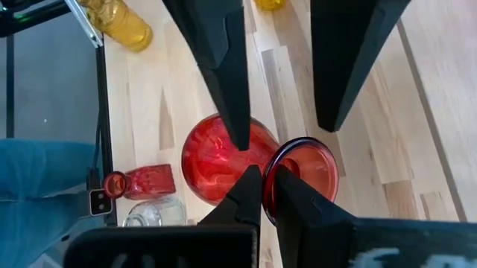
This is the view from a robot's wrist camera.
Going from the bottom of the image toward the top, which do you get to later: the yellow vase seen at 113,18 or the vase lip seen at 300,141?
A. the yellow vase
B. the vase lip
A. the yellow vase
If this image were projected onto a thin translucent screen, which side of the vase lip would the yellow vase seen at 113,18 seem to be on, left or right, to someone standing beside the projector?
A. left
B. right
A. left
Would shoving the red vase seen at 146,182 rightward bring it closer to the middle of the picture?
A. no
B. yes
B. yes
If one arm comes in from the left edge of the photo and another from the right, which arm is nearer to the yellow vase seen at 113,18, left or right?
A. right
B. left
B. left
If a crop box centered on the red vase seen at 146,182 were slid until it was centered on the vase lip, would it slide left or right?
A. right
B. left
A. right
